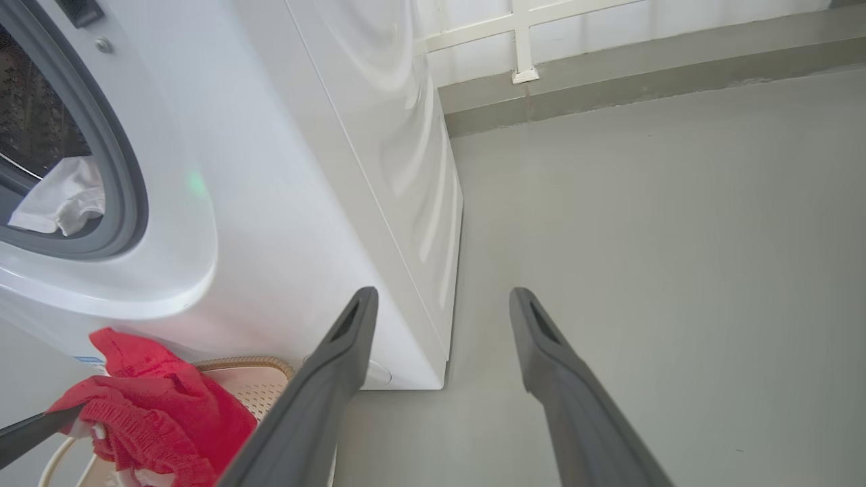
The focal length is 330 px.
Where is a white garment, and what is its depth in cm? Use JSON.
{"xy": [61, 199], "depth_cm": 35.1}
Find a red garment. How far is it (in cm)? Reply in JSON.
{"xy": [155, 412], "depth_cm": 29.2}
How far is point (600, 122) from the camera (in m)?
0.834
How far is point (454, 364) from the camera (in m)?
0.478
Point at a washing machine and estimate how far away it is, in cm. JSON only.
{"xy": [304, 169], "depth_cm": 20.7}
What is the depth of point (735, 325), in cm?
40.7
